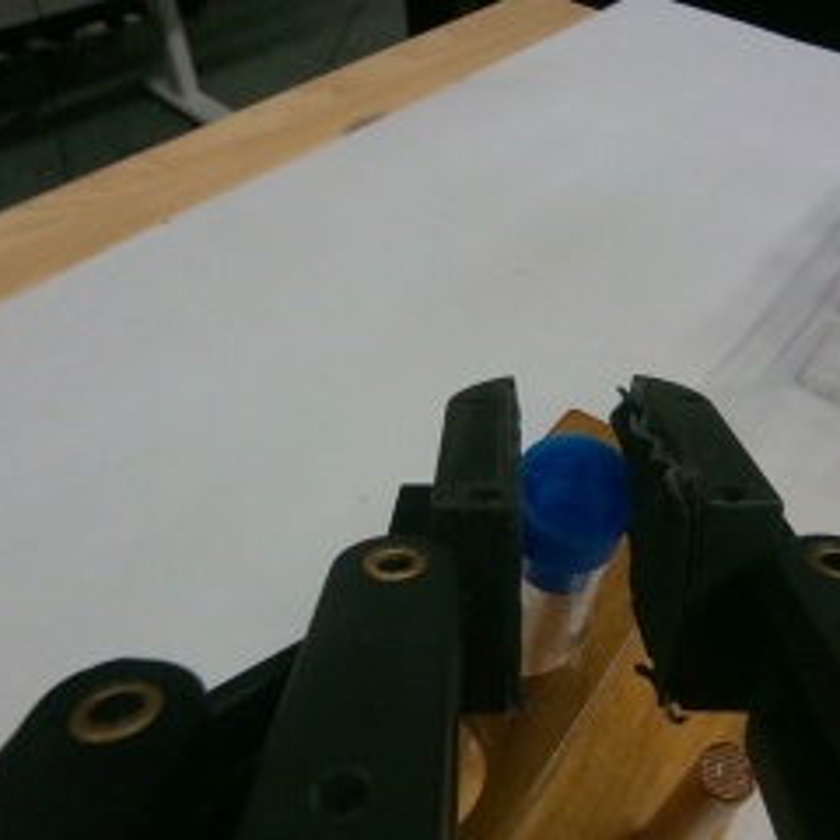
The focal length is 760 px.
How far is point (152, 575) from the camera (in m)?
0.223
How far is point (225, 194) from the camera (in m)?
0.358
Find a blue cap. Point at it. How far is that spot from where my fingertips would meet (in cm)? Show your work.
Where the fingertips would meet: at (565, 471), depth ~ 11.4 cm
Blue cap: at (575, 470), depth ~ 8.6 cm
Forward = object depth - fingertip depth = 8.6 - 11.4 = -2.8 cm
Right of the fingertips ~ -0.1 cm
Down from the fingertips ~ -0.2 cm
Distance = sqrt(forward**2 + right**2 + down**2) = sqrt((-2.8)**2 + (-0.1)**2 + (-0.2)**2) = 2.8 cm
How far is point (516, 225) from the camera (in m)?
0.350
